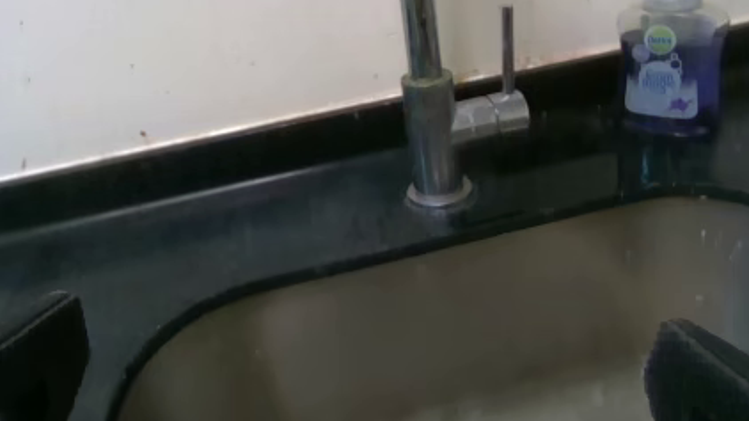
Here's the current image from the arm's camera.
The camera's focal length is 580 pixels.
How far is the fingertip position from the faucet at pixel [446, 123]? around 334 mm
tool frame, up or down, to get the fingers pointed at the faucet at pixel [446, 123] down
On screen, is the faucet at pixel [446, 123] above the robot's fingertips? yes
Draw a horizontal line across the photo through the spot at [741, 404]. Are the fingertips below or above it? above
